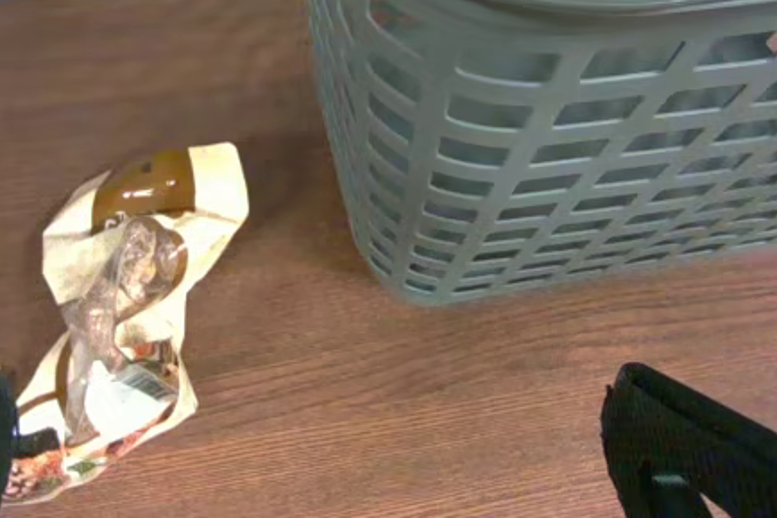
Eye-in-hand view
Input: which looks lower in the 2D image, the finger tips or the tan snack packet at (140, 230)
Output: The finger tips.
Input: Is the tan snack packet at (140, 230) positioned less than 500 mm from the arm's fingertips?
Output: Yep.
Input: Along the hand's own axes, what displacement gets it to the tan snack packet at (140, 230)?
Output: Left 105 mm; down 92 mm; forward 219 mm.
